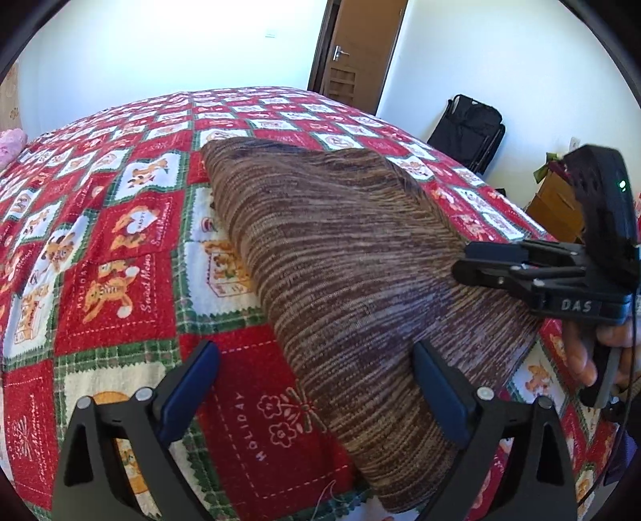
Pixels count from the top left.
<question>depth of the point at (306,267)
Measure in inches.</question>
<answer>4.5in.</answer>
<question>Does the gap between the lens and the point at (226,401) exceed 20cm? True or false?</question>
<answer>False.</answer>
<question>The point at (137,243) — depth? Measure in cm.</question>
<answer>14.6cm.</answer>
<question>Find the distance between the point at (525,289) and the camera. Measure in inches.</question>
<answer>4.1in.</answer>
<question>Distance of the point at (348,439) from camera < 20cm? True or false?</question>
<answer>True.</answer>
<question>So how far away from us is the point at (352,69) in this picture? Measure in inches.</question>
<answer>64.5in.</answer>
